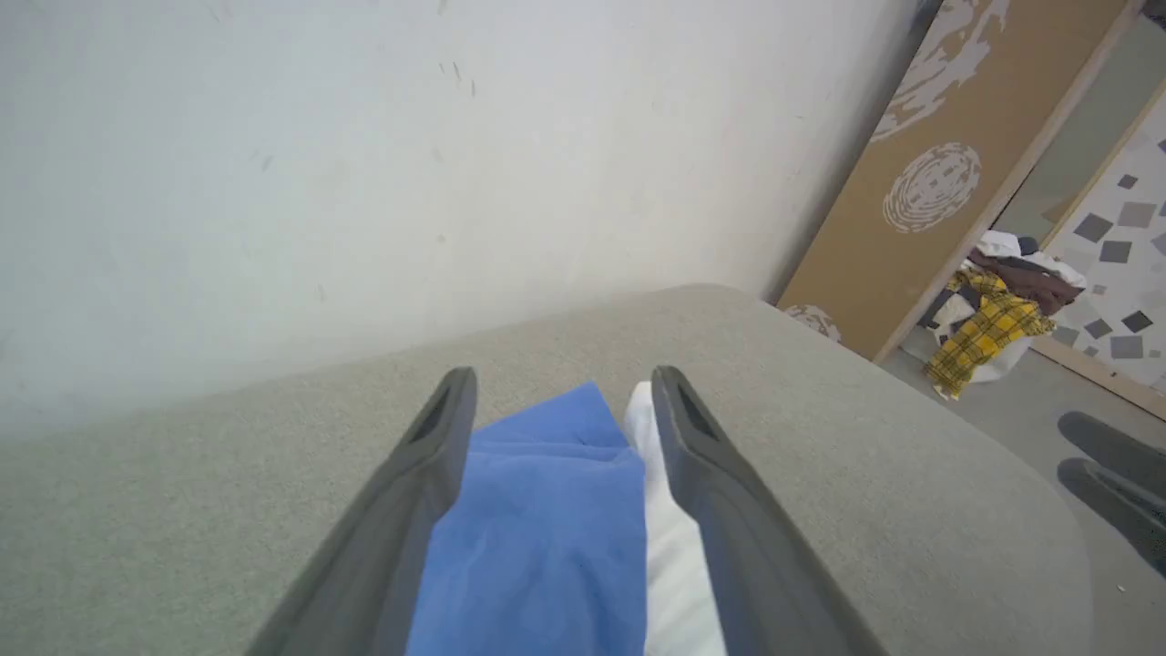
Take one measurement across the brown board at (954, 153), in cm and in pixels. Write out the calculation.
Real size ≈ 24.0 cm
Opposite edges: (885, 111), (1006, 186)
Apparent size = √((1006 - 885)² + (186 - 111)²) = 142 px
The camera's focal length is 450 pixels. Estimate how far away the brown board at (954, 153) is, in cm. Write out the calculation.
Distance = focal length · real size / apparent size = 450 · 24.0 / 142 = 76.1 cm
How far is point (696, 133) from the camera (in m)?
0.672
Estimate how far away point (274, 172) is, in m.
0.368
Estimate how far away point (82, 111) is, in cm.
27.4
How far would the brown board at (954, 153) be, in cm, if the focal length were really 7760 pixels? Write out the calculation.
Distance = focal length · real size / apparent size = 7760 · 24.0 / 142 = 1311.5 cm
